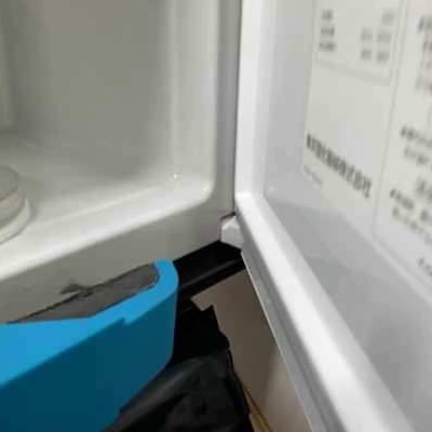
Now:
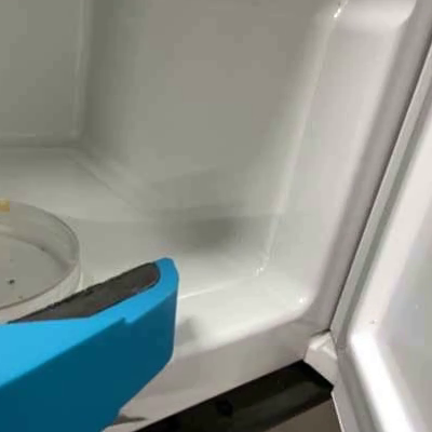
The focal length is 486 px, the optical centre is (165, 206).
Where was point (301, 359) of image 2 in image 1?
[218, 239]
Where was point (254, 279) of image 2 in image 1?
[169, 184]
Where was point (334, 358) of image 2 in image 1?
[238, 228]
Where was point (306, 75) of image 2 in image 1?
[169, 12]
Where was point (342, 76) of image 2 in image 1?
[192, 5]
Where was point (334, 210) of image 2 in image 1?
[210, 110]
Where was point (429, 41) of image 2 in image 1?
out of view
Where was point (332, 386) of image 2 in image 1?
[240, 249]
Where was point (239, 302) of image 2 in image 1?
[157, 200]
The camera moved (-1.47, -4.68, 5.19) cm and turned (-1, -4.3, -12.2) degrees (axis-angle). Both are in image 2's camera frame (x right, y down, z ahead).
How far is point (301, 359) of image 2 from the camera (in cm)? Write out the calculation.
In image 1: (218, 239)
Lens distortion: small
Without the rotation = (218, 239) rotated by (1, 4.3, 12.2) degrees = (248, 245)
Disparity in y = 245 - 359 = -114 px
Pixels from centre = 245 - 206 = 39 px
Depth = (focal length * move down - pixels from centre * move ahead) / disparity = (486 * (-4.68) - 39 * 5.19) / (-114) = (-2274.48 - 202.41) / (-114) = -2476.89 / (-114) = 21.7 cm
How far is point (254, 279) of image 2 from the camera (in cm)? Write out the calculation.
In image 1: (169, 184)
Lens distortion: small
Without the rotation = (169, 184) rotated by (1, 4.3, 12.2) degrees = (211, 181)
Disparity in y = 181 - 279 = -98 px
Pixels from centre = 181 - 206 = -25 px
Depth = (focal length * move down - pixels from centre * move ahead) / disparity = (486 * (-4.68) - (-25) * 5.19) / (-98) = (-2274.48 - (-129.75)) / (-98) = -2144.73 / (-98) = 21.9 cm
